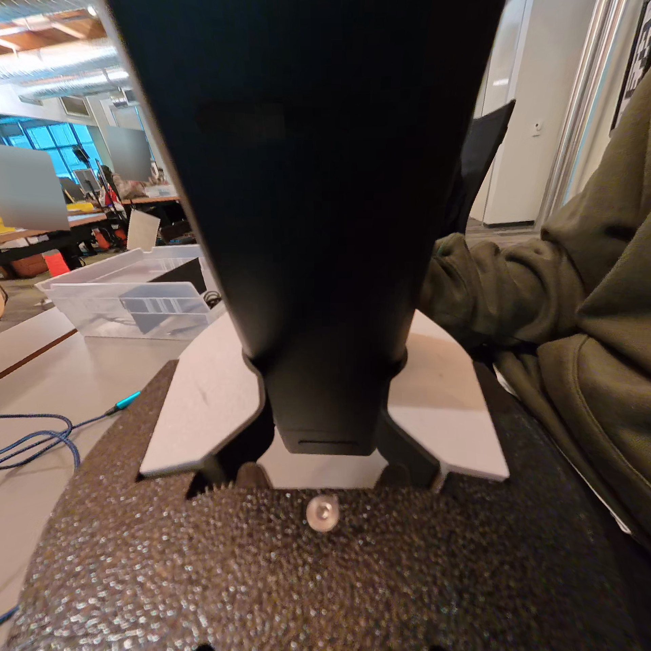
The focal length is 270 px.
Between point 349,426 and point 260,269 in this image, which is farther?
point 349,426

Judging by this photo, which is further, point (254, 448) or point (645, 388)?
point (645, 388)

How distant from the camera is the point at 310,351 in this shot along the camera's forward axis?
0.079 m

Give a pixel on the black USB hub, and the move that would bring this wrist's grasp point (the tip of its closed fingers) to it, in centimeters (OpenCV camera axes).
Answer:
[310,211], offset (-0.2, -1.1, -9.2)

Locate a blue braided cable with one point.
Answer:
(53, 433)

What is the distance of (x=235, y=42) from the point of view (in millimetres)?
36

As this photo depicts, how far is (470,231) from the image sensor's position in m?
3.648

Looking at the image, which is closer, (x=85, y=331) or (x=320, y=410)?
(x=320, y=410)

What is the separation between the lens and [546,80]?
286.6 centimetres

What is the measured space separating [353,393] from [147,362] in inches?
15.76

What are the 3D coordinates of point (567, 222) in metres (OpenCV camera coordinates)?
(0.239, -0.102, 0.270)

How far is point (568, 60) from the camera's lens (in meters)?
2.755

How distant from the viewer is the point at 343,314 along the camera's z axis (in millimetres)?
69

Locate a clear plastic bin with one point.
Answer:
[130, 299]

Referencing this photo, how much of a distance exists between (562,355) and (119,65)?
7.580 m

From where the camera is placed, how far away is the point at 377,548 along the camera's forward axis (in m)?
0.045

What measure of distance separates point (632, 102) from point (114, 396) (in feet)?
1.919

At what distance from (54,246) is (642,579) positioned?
2497mm

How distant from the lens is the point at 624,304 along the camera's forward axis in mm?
214

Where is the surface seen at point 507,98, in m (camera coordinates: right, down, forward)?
(2.096, -2.620, 3.152)
